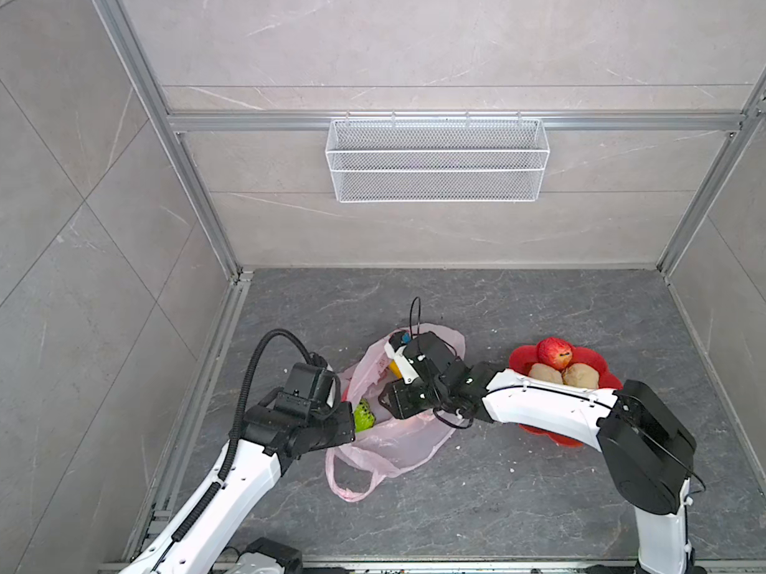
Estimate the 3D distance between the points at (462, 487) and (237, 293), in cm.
77.0
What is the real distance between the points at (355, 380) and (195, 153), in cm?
63.8
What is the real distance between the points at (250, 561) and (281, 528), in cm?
20.3
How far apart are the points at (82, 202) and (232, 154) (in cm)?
34.7
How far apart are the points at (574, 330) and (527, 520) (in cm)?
46.7
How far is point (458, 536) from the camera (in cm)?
81.0
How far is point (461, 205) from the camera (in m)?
1.120
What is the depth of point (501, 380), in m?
0.642
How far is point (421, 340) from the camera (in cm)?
72.1
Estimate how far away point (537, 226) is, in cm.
116.7
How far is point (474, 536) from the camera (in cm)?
81.0
